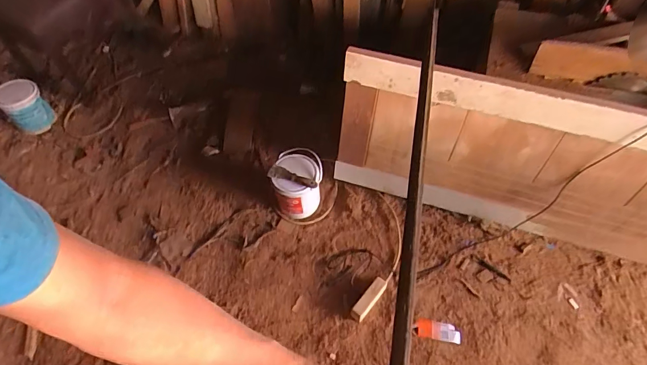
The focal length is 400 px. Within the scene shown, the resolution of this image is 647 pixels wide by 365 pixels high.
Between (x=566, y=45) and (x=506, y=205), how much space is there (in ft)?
1.902

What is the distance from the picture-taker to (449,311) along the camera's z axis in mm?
1369

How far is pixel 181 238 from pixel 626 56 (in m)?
1.679

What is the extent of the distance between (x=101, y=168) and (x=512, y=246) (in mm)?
1808

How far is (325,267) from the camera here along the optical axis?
4.722 feet

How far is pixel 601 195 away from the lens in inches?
53.05

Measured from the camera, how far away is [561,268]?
4.853 feet

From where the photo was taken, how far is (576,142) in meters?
1.246

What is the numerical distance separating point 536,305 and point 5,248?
59.53 inches

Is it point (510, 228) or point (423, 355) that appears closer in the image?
point (423, 355)

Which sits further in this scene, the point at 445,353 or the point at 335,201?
the point at 335,201

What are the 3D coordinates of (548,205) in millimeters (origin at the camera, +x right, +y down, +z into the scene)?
(806, 81, 1419)

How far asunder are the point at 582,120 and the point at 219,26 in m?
2.013

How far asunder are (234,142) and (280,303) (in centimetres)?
79.4

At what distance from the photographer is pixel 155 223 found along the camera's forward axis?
1.669 m

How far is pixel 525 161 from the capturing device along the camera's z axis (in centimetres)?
135.7

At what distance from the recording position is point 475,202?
154.8 centimetres

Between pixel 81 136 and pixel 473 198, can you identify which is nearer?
pixel 473 198

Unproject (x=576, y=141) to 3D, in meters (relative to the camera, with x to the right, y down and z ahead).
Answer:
(0.795, -0.130, 1.242)

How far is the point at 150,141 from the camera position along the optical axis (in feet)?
5.842

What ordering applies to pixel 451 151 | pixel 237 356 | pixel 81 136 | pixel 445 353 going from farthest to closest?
1. pixel 81 136
2. pixel 451 151
3. pixel 445 353
4. pixel 237 356

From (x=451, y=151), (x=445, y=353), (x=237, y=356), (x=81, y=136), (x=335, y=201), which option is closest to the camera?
(x=237, y=356)

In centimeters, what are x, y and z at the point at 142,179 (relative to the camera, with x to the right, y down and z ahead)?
(-79.0, -1.1, 172.3)
